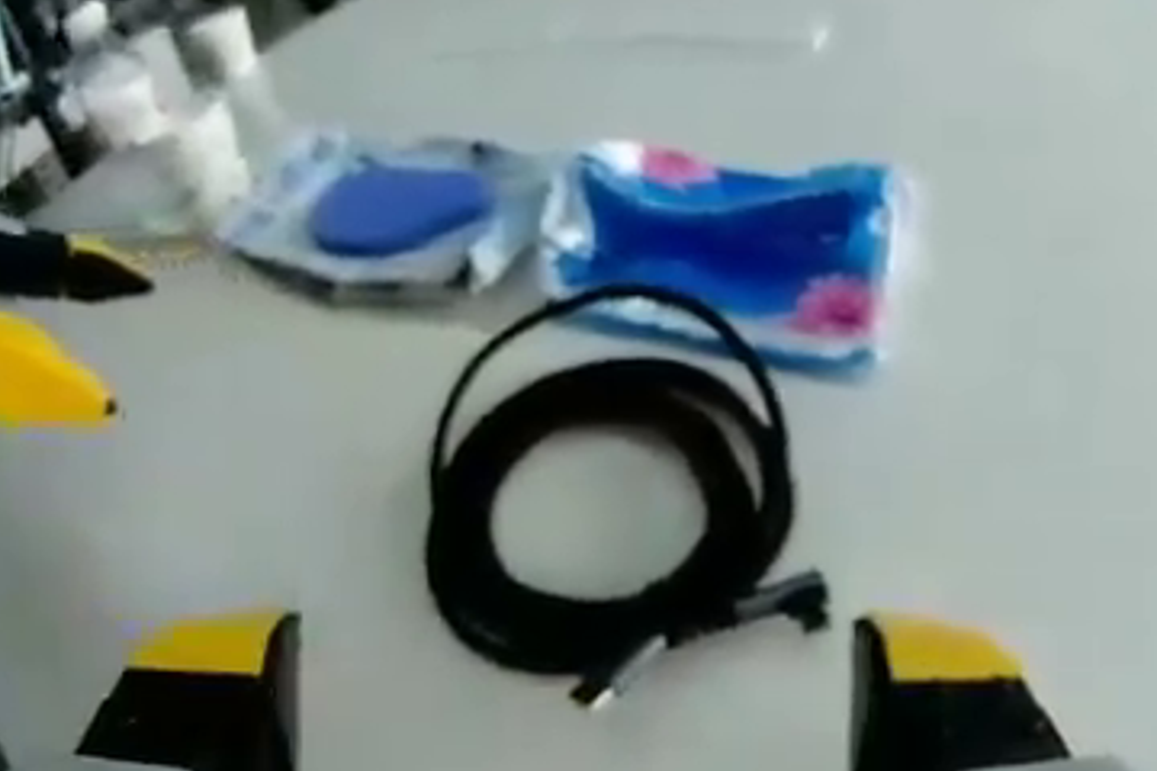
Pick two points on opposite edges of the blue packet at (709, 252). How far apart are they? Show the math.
Physical size ≈ 13.1 cm
Endpoints: (545, 235), (884, 272)
Size in the image = √((884 − 545)² + (272 − 235)²) = 341 px
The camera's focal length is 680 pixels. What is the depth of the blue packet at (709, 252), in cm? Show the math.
Distance = focal length × physical size / size in the image = 680 × 13.1 / 341 = 26.1 cm
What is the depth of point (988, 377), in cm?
19.5
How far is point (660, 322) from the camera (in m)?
0.244
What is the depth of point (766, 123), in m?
0.350
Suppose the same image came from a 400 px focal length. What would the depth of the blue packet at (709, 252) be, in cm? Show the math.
Distance = focal length × physical size / size in the image = 400 × 13.1 / 341 = 15.4 cm
